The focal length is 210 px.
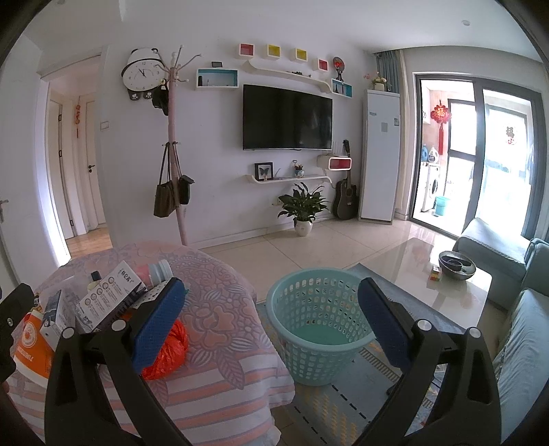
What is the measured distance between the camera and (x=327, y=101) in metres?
2.031

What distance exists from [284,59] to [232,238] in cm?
192.5

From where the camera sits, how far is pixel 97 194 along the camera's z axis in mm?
2340

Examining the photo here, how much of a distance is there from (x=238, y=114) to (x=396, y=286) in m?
1.766

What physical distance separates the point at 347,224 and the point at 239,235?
1308mm

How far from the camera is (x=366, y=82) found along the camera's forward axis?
2.252 m

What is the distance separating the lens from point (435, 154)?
9.468ft

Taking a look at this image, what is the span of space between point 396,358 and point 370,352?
61.4 centimetres

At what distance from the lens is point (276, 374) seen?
235mm

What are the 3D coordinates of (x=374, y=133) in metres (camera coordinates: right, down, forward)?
(1.208, -1.077, 2.190)

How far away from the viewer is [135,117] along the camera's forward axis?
127.6 centimetres

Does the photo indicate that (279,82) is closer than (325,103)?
Yes

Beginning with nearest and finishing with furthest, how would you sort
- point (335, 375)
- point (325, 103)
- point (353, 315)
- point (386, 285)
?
point (335, 375) < point (353, 315) < point (386, 285) < point (325, 103)

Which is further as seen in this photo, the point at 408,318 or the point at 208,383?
the point at 208,383

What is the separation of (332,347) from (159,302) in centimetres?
32.7

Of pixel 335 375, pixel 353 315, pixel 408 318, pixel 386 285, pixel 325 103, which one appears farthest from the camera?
pixel 325 103

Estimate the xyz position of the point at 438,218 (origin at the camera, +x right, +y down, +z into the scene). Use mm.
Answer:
(2610, -76, 2611)

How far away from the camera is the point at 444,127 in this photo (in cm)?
263.4

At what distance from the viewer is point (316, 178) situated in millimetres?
2262

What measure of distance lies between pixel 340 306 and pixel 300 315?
0.384 feet

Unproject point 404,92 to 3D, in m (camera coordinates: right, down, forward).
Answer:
(1.734, -1.737, 2.027)

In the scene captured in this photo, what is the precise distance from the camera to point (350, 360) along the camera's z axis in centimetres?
38.6

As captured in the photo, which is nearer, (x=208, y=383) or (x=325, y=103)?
(x=208, y=383)
